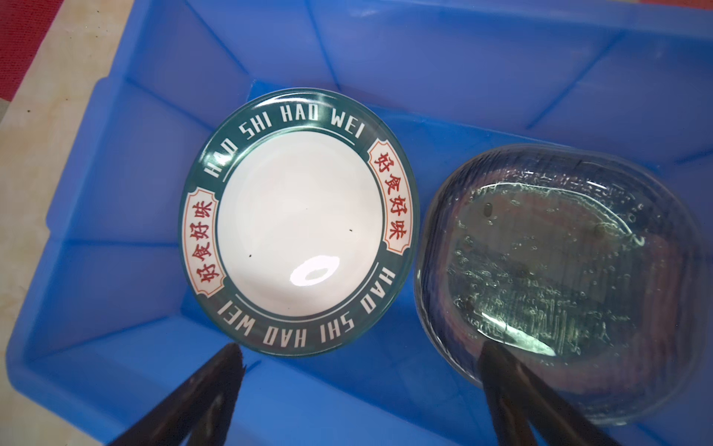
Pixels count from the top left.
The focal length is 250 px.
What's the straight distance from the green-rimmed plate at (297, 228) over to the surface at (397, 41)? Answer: about 0.134 meters
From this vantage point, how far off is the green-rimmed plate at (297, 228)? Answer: about 0.194 meters
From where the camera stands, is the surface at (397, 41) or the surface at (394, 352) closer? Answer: the surface at (397, 41)
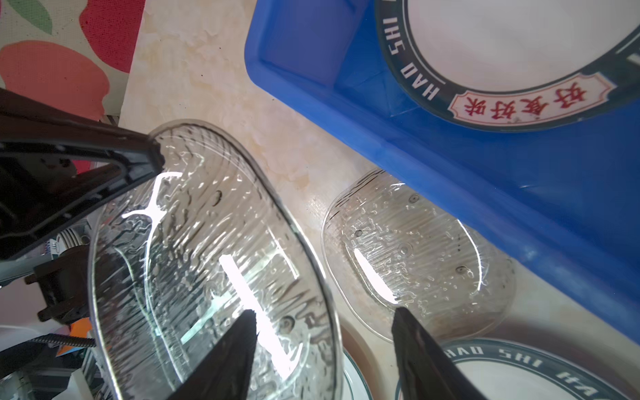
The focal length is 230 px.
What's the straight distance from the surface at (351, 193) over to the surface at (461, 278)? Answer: about 0.116 meters
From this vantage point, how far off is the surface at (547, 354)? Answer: about 0.158 meters
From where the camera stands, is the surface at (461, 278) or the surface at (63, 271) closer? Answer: the surface at (461, 278)
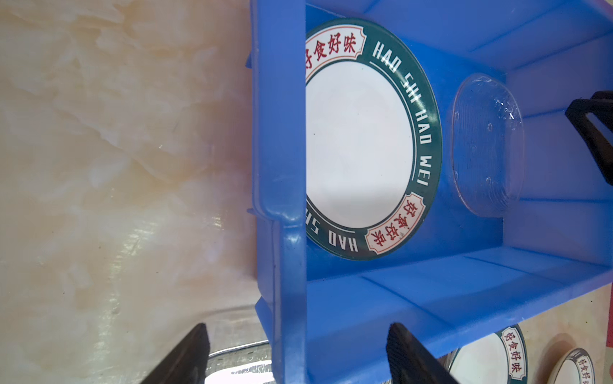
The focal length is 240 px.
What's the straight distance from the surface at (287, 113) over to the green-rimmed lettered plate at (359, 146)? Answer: about 0.128 meters
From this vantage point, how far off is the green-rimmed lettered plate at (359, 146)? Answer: about 0.211 meters
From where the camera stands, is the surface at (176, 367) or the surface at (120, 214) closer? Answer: the surface at (176, 367)
